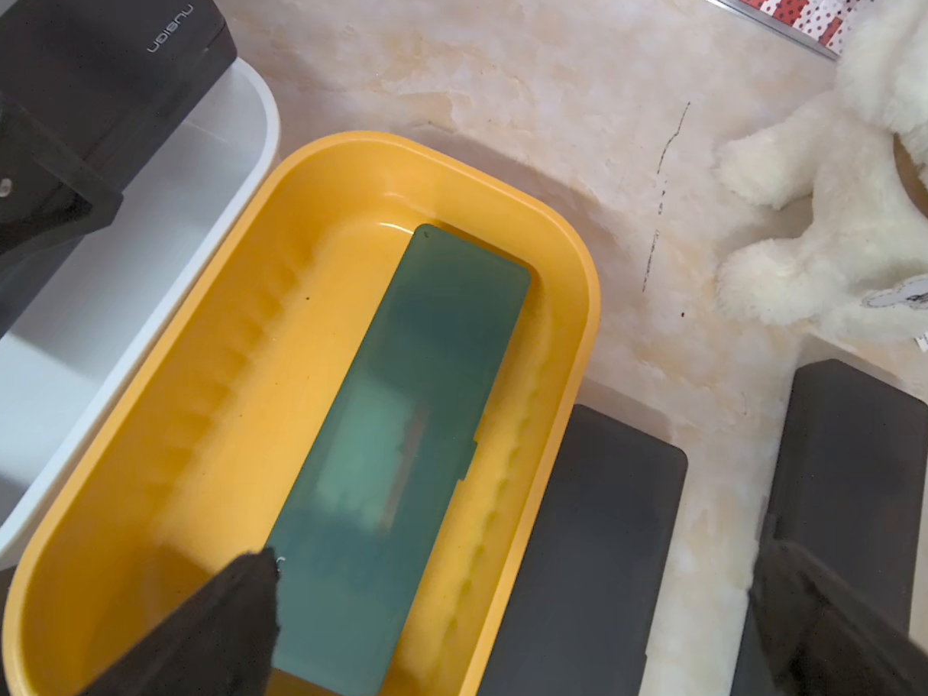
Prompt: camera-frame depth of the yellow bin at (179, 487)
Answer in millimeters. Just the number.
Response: 241

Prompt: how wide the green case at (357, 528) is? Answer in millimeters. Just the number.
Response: 67

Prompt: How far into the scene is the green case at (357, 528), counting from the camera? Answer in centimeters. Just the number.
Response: 22.9

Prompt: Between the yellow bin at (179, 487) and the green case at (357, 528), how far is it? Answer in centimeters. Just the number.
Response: 8.9

